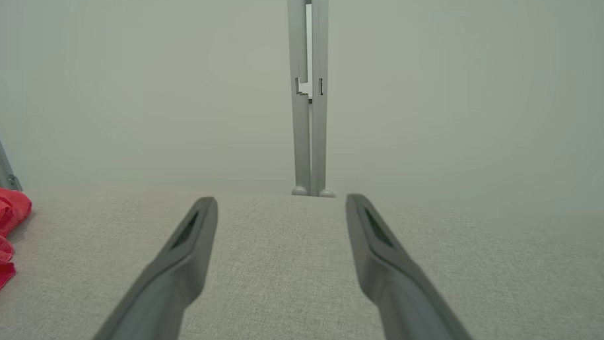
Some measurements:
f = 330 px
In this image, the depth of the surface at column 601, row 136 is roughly 65 cm.
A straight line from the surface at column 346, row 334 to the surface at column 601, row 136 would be 68 cm long.
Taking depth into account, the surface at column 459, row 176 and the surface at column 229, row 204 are 51 cm apart.
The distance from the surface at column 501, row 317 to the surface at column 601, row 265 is 16 cm.
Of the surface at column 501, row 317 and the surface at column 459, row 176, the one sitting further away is the surface at column 459, row 176.
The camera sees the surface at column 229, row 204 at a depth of 47 cm.
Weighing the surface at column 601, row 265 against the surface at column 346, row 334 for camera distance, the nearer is the surface at column 346, row 334.
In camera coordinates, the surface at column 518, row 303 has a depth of 29 cm.
